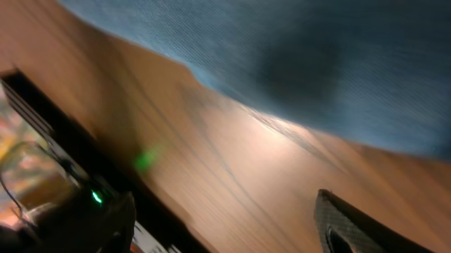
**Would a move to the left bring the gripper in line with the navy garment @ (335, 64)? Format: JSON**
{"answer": false}

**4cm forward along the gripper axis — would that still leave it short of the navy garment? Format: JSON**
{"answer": false}

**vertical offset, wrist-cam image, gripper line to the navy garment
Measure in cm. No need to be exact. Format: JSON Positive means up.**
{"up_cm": 5}

